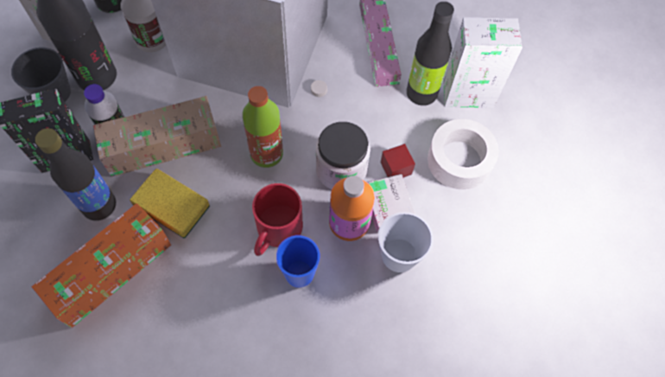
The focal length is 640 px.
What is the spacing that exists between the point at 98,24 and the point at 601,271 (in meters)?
1.028

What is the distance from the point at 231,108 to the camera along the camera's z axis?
1.168 m

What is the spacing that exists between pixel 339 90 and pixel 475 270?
41.3cm

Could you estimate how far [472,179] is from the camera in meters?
1.073

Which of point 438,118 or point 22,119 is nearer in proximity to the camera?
point 22,119

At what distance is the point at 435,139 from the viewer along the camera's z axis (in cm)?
109.5

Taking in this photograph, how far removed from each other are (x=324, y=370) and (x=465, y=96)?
0.539m

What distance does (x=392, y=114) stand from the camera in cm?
117.0

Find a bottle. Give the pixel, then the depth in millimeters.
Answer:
[431,57], 1050 millimeters

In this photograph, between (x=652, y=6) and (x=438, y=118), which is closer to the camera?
(x=438, y=118)

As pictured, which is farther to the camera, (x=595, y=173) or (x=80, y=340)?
(x=595, y=173)

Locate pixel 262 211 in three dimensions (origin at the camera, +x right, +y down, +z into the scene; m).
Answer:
(-0.118, 0.038, 1.068)

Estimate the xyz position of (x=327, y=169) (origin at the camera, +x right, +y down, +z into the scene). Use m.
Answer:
(-0.008, -0.032, 1.036)

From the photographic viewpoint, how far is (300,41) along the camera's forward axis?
1.093 meters

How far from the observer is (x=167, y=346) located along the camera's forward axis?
0.984 metres

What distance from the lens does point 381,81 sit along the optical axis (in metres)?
1.180

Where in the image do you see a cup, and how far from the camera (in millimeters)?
(41,72), 1160 millimeters

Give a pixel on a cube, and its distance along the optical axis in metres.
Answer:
(397, 162), 1.081 metres

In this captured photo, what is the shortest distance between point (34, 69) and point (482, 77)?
79.9 centimetres

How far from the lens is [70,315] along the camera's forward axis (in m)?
0.958
